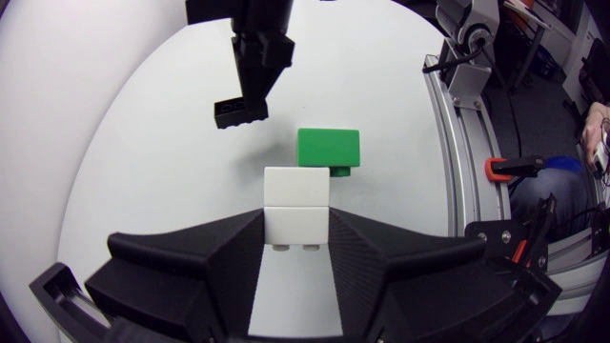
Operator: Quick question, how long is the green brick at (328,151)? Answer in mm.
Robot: 32 millimetres
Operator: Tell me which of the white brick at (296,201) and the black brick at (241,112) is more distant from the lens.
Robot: the black brick
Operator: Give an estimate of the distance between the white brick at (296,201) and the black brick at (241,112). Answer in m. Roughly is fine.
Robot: 0.16 metres
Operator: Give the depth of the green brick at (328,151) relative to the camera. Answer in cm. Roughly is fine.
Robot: 11 centimetres
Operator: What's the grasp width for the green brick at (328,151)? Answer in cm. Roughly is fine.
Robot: 2 centimetres
